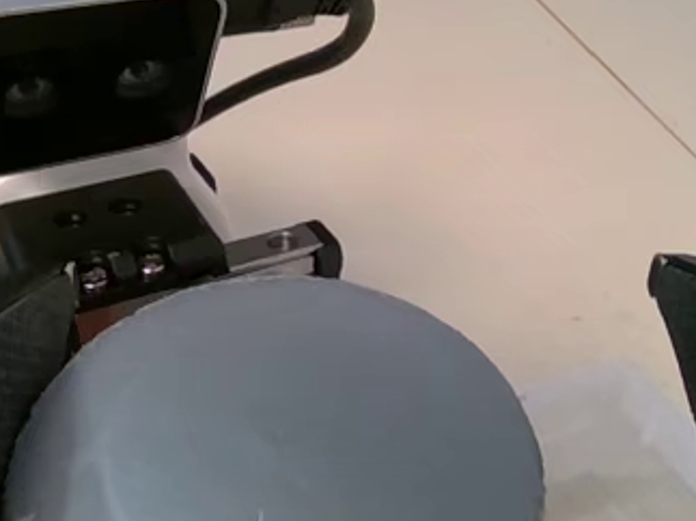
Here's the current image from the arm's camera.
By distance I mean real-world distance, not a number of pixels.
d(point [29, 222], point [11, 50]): 4.3 centimeters.
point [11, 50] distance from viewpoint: 12.8 centimeters.
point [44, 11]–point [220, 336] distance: 6.8 centimeters.
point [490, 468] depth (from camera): 7.7 centimeters.
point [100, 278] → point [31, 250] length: 1.6 centimeters.
